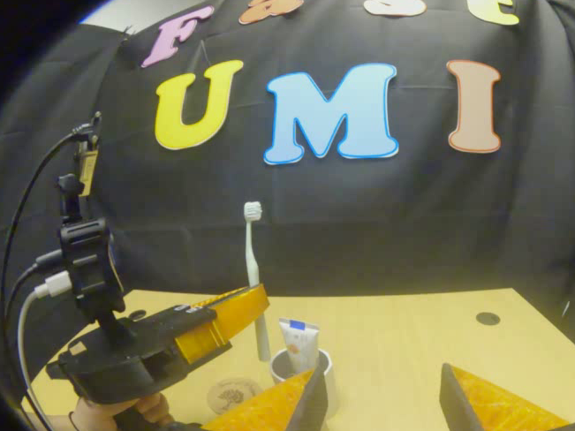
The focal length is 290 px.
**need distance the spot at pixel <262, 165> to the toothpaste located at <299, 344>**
My estimate is 0.596 m.

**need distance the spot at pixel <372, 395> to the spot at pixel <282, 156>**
My estimate is 0.660 m.

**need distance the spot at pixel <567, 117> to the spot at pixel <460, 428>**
My estimate is 0.894 m.

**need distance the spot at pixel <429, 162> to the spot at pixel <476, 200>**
My estimate is 0.171 m.

